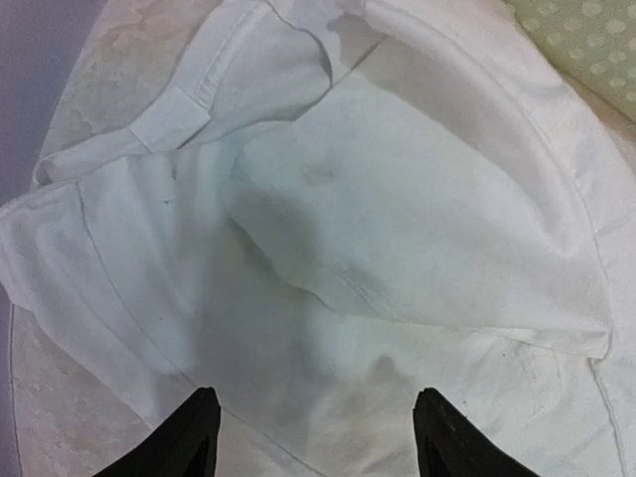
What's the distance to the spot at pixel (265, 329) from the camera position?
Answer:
14cm
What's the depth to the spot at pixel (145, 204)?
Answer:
14cm
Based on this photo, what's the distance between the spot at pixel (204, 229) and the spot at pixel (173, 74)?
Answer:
8cm
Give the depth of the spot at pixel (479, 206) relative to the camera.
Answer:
13cm
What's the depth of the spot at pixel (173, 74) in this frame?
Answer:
15cm
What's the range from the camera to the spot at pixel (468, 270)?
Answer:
13cm
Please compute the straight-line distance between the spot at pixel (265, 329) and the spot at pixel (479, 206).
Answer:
11cm
